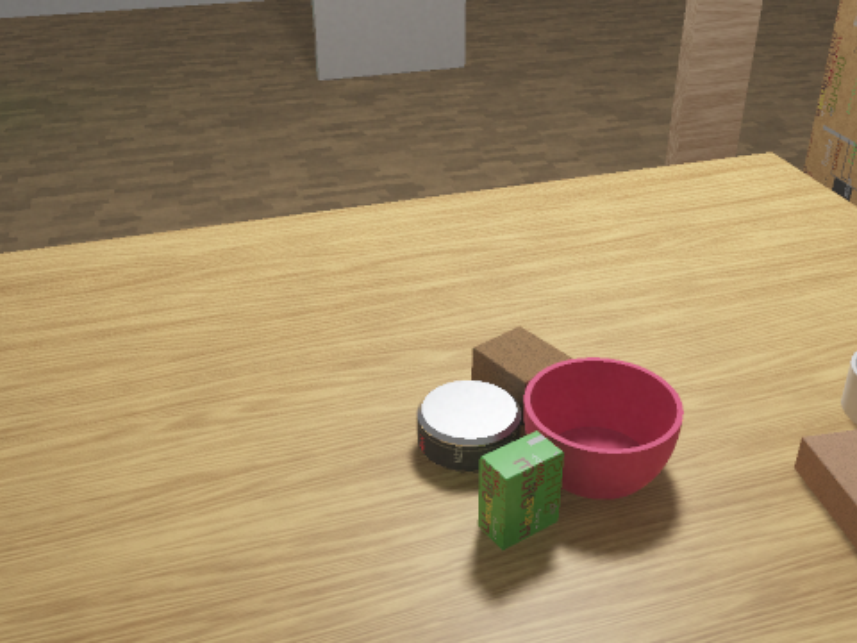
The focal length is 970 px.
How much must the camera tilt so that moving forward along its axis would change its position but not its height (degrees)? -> 32
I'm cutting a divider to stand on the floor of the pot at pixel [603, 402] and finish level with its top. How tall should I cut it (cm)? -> 5.7
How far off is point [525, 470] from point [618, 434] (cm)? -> 16.2
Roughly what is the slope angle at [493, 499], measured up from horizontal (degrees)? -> 90
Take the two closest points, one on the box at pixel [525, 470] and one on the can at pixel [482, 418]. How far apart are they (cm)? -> 4.2
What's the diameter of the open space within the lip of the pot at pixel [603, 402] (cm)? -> 11.4
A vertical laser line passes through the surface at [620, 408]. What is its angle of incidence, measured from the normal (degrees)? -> 69
